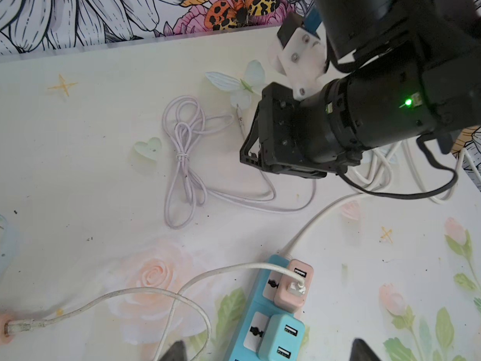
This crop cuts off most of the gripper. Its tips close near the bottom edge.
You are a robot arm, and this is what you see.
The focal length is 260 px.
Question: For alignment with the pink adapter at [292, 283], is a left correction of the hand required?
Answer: no

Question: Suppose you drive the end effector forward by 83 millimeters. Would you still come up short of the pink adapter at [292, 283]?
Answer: yes

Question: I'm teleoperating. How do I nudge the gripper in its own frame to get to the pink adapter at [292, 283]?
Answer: right by 19 millimeters, down by 78 millimeters and forward by 123 millimeters

